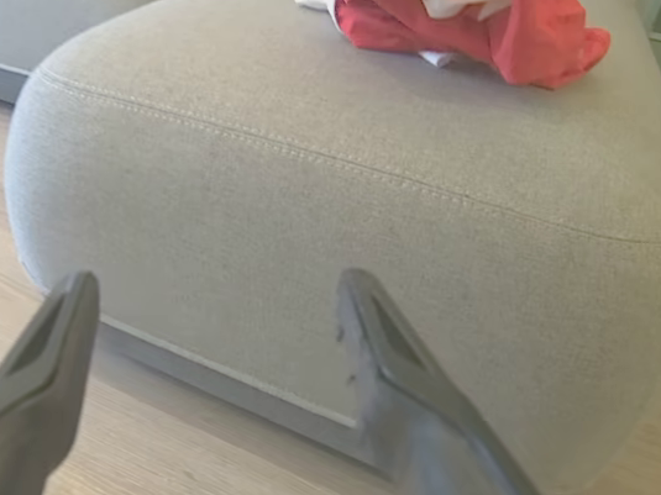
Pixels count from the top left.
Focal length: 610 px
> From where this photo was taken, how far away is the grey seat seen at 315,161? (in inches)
The distance between the lens and the grey seat seen at 315,161 is 17.6 in.
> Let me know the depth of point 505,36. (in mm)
Seen from the camera, point 505,36 lies at a depth of 480 mm.
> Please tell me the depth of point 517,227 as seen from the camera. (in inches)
Point 517,227 lies at roughly 16.6 in from the camera.
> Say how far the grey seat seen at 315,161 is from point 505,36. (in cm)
Going straight from the grey seat seen at 315,161 to point 505,36 covers 17.8 cm.
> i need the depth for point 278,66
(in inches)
The range from the camera to point 278,66 is 19.5 in.
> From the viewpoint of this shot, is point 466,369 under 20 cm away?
no
